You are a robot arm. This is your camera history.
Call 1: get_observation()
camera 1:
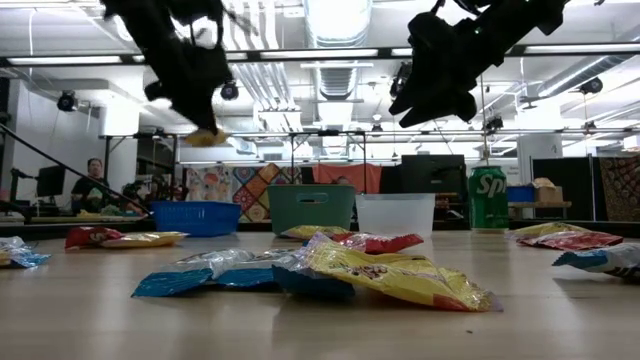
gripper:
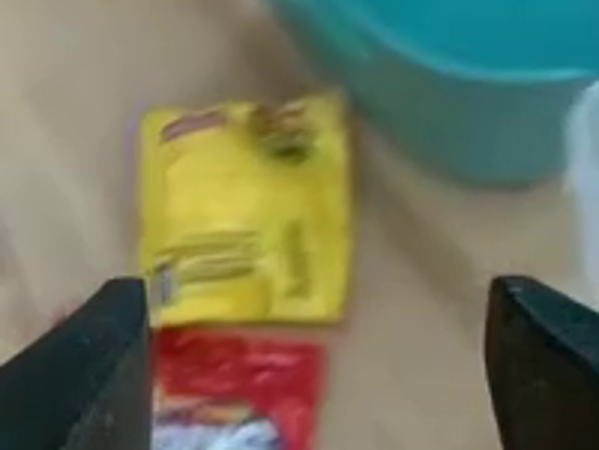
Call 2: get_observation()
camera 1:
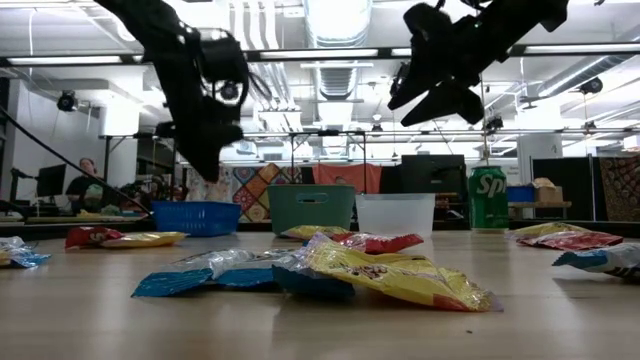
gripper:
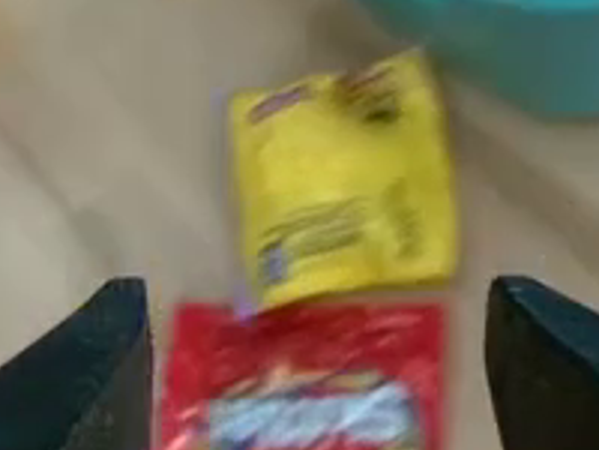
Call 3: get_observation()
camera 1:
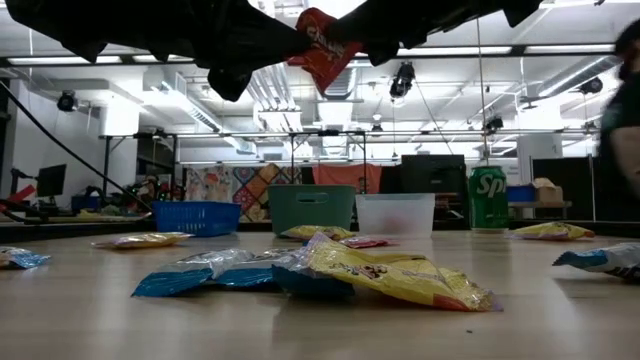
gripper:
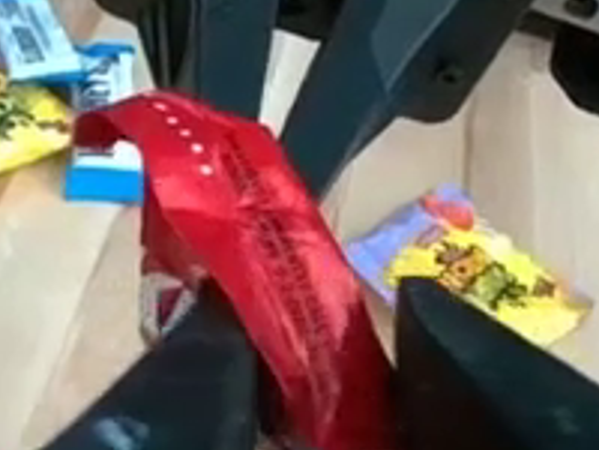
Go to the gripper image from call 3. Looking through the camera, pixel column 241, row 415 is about 7.8 centimetres away.
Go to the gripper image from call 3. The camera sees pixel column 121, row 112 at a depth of 11.0 centimetres.
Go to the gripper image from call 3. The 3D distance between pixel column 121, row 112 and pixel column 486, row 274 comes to 30.2 centimetres.
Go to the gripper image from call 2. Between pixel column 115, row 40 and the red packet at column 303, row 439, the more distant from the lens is pixel column 115, row 40.
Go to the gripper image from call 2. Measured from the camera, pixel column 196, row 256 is 30.8 centimetres away.
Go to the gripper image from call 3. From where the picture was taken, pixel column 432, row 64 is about 17.5 centimetres away.
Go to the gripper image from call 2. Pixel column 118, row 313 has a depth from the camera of 9.3 centimetres.
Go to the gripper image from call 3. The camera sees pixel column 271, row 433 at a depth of 9.7 centimetres.
